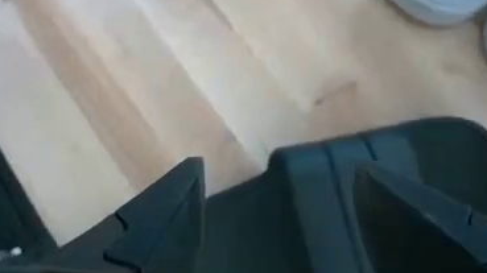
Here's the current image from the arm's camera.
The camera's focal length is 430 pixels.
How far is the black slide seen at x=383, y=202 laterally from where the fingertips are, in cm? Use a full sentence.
Taken left-right from the claw, the black slide seen at x=383, y=202 is located 1.8 cm to the right.
